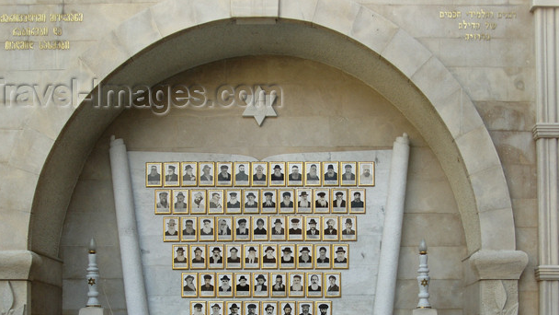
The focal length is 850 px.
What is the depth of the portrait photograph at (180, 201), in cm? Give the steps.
Edges: (180, 189), (180, 214)
True size ≈ 31.5 cm
Apparent size = 214 - 189 = 25 px
Depth = focal length × true size / apparent size = 850 × 31.5 / 25 = 1071.0 cm
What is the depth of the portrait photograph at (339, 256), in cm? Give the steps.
Edges: (340, 244), (340, 269)
True size ≈ 31.2 cm
Apparent size = 269 - 244 = 25 px
Depth = focal length × true size / apparent size = 850 × 31.2 / 25 = 1060.8 cm
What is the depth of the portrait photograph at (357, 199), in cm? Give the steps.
Edges: (357, 188), (357, 213)
True size ≈ 32.0 cm
Apparent size = 213 - 188 = 25 px
Depth = focal length × true size / apparent size = 850 × 32.0 / 25 = 1088.0 cm
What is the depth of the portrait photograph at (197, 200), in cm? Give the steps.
Edges: (198, 189), (198, 214)
True size ≈ 31.6 cm
Apparent size = 214 - 189 = 25 px
Depth = focal length × true size / apparent size = 850 × 31.6 / 25 = 1074.4 cm
